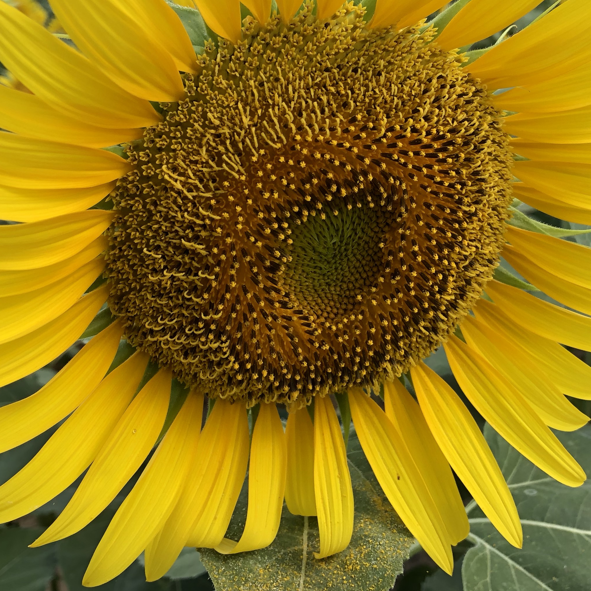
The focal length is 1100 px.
> Before I do anything, I need to know how wide the brown disk florets at [309, 209] is. Report lengths in millimetres.
~124 millimetres
